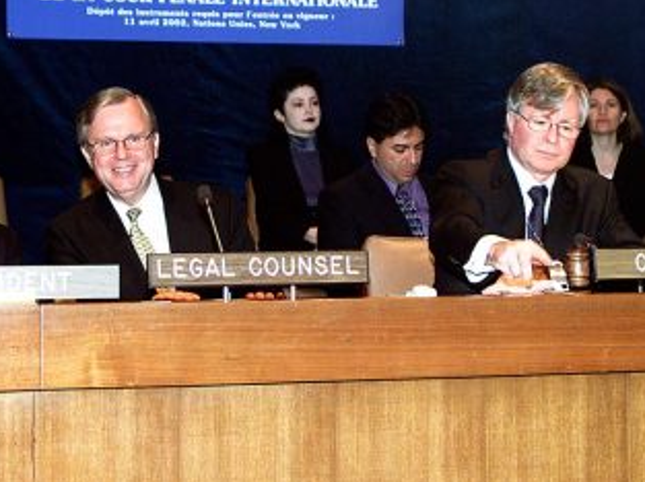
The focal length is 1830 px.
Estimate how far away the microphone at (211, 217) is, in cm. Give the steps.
Edge pixels: (203, 184), (218, 252)
Physical size across the view ~ 14.1 cm
Apparent size = sqrt((218 - 203)**2 + (252 - 184)**2) = 70 px
Depth = focal length * physical size / apparent size = 1830 * 14.1 / 70 = 368.6 cm
